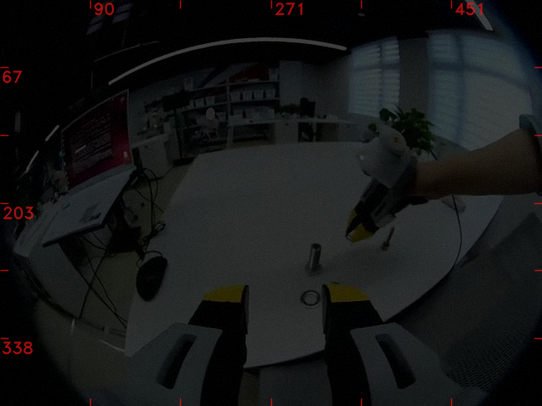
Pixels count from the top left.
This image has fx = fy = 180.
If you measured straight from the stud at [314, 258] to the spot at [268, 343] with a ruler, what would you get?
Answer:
170 millimeters.
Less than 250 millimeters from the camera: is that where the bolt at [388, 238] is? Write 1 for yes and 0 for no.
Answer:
0
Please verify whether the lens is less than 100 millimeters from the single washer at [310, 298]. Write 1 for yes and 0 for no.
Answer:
0
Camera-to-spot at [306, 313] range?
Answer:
257 millimeters.
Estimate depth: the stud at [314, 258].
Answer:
309 millimeters.
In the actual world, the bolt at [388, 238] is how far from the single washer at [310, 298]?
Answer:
232 millimeters.
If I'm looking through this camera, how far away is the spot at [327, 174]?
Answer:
739 millimeters.
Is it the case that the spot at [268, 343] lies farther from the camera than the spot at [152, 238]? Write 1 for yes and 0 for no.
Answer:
0
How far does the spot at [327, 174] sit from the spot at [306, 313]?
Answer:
593 millimeters.
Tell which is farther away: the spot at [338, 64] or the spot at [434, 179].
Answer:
The spot at [338, 64].
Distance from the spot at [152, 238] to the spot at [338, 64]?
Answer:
5587 millimeters.
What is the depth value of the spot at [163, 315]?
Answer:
232 millimeters.
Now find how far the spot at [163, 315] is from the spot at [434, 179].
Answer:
516 millimeters.
